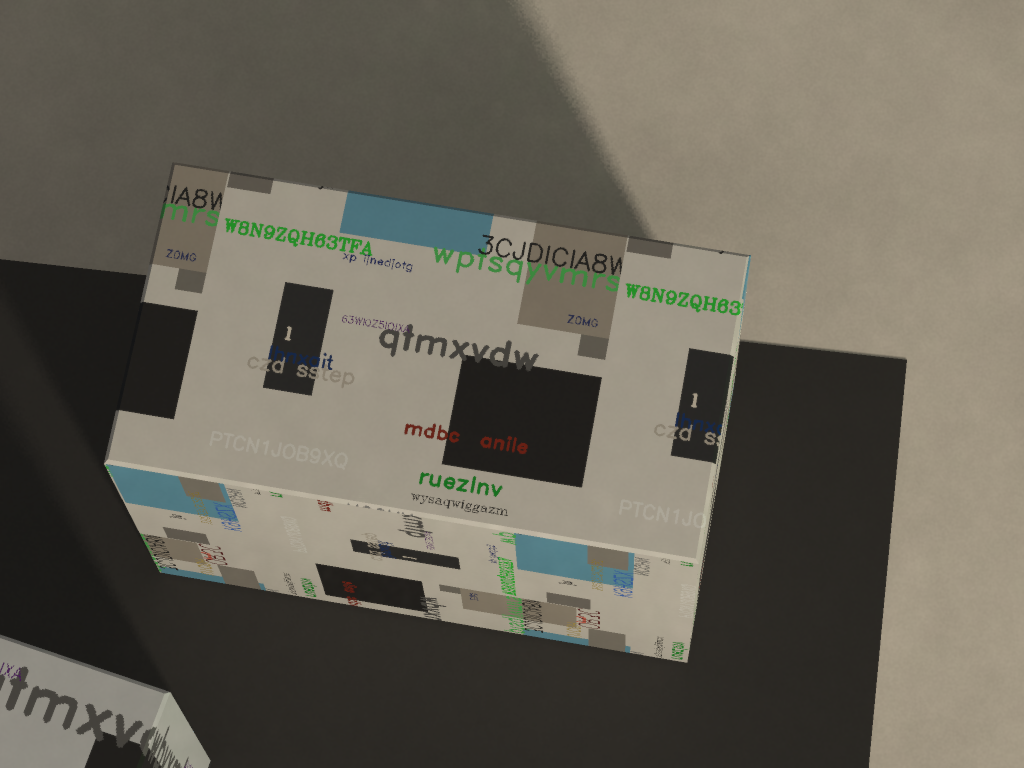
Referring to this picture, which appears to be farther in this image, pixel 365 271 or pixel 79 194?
pixel 79 194

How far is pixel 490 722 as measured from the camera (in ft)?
2.376

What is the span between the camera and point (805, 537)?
735 millimetres

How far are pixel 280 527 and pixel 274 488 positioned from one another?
0.028 m

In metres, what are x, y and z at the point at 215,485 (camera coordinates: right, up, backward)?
(-0.059, -0.020, -0.652)

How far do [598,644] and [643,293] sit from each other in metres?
0.101

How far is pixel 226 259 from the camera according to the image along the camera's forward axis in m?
0.664

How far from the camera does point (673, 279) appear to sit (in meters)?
0.660

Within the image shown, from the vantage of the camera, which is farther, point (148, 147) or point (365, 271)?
point (148, 147)

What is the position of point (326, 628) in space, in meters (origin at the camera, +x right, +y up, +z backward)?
(-0.042, -0.055, -0.732)

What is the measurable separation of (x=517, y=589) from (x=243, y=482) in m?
0.072

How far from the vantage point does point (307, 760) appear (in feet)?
2.371

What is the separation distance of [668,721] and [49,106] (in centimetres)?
20.7

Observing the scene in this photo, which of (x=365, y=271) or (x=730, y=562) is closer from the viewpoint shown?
(x=365, y=271)

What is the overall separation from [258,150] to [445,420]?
13.9cm

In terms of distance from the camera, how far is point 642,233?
759 mm

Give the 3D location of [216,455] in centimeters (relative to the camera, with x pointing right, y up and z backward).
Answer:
(-5.9, -1.4, -65.1)

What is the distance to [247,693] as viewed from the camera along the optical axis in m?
0.728

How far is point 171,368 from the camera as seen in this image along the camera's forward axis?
657 mm

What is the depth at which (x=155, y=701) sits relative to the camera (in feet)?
2.134

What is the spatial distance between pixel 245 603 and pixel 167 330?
9.6cm
